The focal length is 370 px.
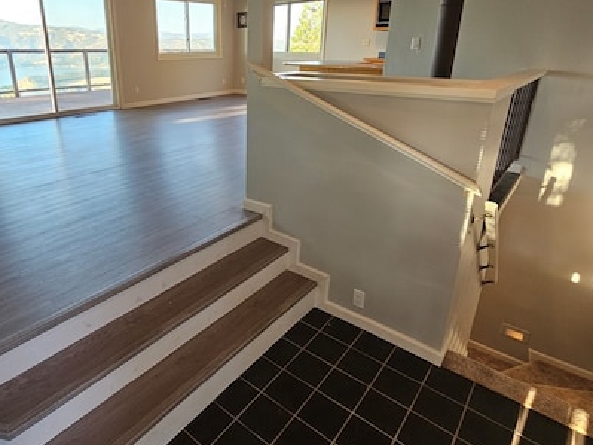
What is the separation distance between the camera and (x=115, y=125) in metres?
4.80

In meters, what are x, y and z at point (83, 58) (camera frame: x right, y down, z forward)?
(-3.55, -2.73, 5.38)

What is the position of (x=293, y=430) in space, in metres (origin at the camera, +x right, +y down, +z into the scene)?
(-0.04, 0.90, 1.78)

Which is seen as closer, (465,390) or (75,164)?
(465,390)

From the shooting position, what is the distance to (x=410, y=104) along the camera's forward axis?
1.94m

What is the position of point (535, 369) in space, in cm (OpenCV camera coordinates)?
(241, 147, 459)

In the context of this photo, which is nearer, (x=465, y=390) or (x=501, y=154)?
(x=465, y=390)

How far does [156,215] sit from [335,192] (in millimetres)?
1190

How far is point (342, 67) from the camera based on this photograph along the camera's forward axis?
378cm

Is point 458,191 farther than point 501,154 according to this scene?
No

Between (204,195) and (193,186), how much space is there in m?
0.21

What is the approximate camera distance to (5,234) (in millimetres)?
2028

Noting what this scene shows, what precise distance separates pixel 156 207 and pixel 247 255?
0.75 meters

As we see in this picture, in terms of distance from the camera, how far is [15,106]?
17.8 ft

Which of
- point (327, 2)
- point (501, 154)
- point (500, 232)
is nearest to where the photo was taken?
point (501, 154)

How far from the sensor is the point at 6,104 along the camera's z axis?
547cm

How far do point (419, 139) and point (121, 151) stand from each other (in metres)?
3.12

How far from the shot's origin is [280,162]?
7.90ft

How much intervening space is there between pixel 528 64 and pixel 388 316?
2.67 m

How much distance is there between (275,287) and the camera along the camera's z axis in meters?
2.38

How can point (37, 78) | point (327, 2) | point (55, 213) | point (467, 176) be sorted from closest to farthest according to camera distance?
point (467, 176) < point (55, 213) < point (37, 78) < point (327, 2)

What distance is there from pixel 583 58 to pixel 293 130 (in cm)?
264

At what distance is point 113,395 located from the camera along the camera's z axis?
156cm
